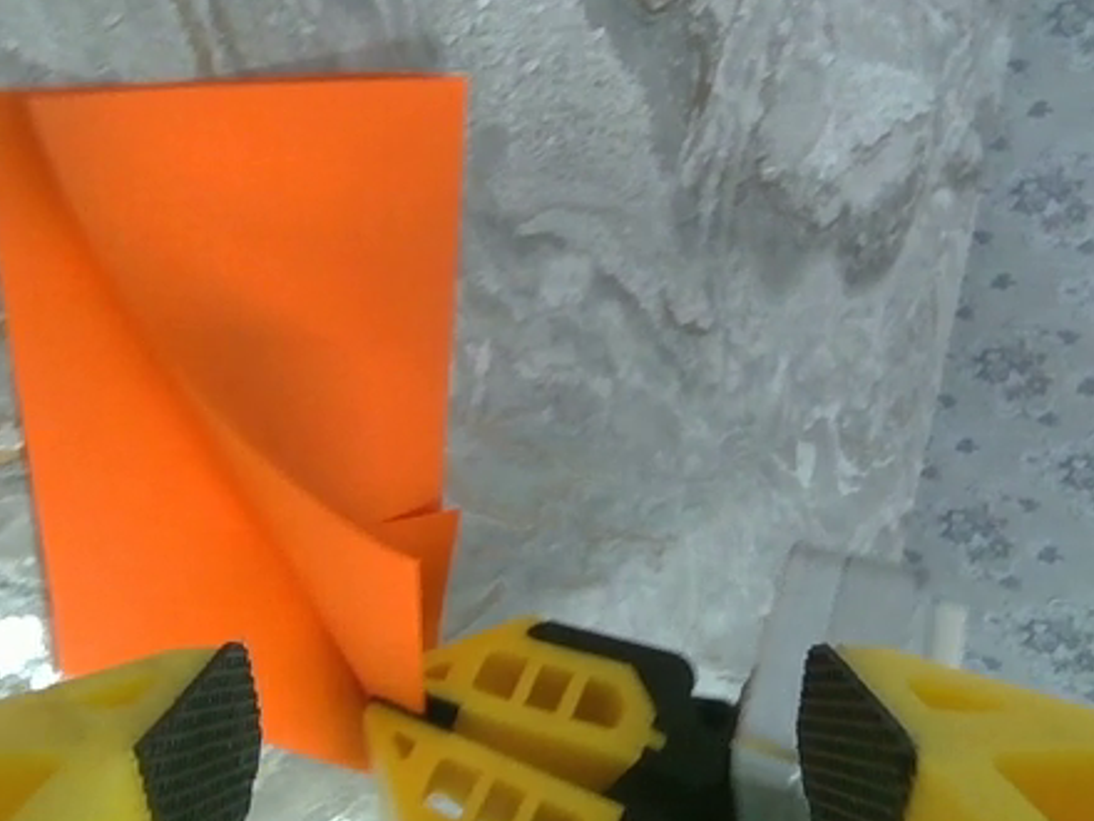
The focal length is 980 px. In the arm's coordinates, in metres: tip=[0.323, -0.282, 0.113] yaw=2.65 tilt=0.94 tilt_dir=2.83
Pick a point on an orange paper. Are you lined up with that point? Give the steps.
Orange paper: pixel (229, 255)
Going straight down, the gripper lands at: (13, 445)
Error right in the picture ≈ 0.041 m
Error up in the picture ≈ 0.023 m
Picture right, in the arm's axes = (cos(yaw), sin(yaw)) = (cos(2.65), sin(2.65)) = (-0.882, 0.472)
Picture up, in the arm's axes = (-sin(yaw), cos(yaw)) = (-0.472, -0.882)
Move = error right · picture right + error up · picture up = 0.041 · (-0.882, 0.472) + 0.023 · (-0.472, -0.882) = (-0.047, -0.001) m
Target = tip + move = (0.323, -0.282) + (-0.047, -0.001) = (0.276, -0.283) m
Distance to move = √((-0.047)² + (-0.001)²) = 0.047 m
Lined up (within 0.02 m)? 0.047 ≥ 0.02, so no
